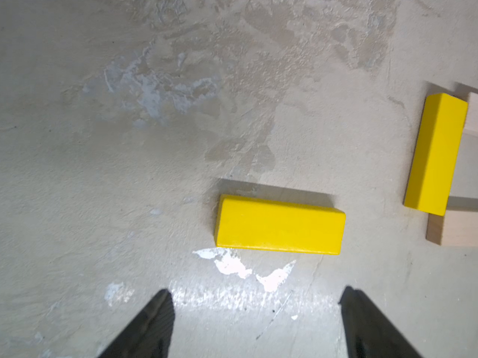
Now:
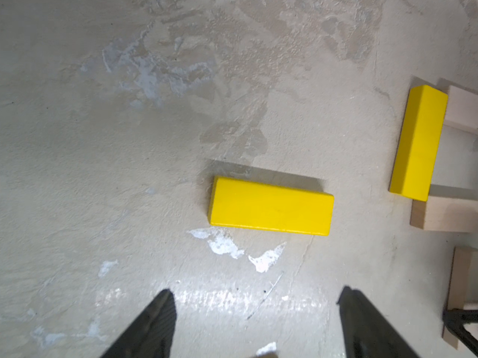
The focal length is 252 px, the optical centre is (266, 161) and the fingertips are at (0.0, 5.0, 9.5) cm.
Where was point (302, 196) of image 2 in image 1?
[312, 213]
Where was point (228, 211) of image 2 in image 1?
[235, 231]
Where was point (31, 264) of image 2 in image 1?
[37, 289]
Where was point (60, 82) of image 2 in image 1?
[62, 104]
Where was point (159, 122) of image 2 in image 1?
[163, 141]
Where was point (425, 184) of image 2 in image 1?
[443, 197]
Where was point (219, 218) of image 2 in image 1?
[226, 239]
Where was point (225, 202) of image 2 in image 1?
[231, 222]
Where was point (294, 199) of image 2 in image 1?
[304, 217]
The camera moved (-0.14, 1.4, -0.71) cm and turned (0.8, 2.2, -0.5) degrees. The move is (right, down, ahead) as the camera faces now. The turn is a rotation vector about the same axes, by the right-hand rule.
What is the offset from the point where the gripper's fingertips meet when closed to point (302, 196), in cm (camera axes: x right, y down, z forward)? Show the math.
Match in image 1: (312, 213)
Lens distortion: small
Without the rotation = (312, 213) rotated by (-0.8, -2.2, 0.5) degrees = (302, 217)
Disparity in y = 217 − 196 = 21 px
Pixels from centre = 217 − 161 = 56 px
Depth = (focal length × move down − pixels from centre × move ahead) / disparity = (252 × 1.4 − 56 × (-0.71)) / 21 = (352.8 − (-39.76)) / 21 = 392.56 / 21 = 18.7 cm
Right of the camera ≈ 2.7 cm
Down from the camera ≈ 2.4 cm
From the fingertips = (right, down, depth) − fingertips = (2.7, 2.4, 18.7) − (0.0, 5.0, 9.5) = (2.7, -2.6, 9.2) cm
Would closing now pinch that exact spot? no
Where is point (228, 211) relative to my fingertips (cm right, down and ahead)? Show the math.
Match in image 1: (235, 231)
Lens distortion: small
Without the rotation = (235, 231) rotated by (-0.8, -2.2, 0.5) degrees = (224, 235)
Disparity in y = 235 − 211 = 24 px
Pixels from centre = 235 − 161 = 74 px
Depth = (focal length × move down − pixels from centre × move ahead) / disparity = (252 × 1.4 − 74 × (-0.71)) / 24 = (352.8 − (-52.54)) / 24 = 405.34 / 24 = 16.9 cm
Right of the camera ≈ -2.6 cm
Down from the camera ≈ 3.2 cm
From the fingertips = (right, down, depth) − fingertips = (-2.6, 3.2, 16.9) − (0.0, 5.0, 9.5) = (-2.6, -1.8, 7.4) cm
Would closing now pinch that exact spot? no
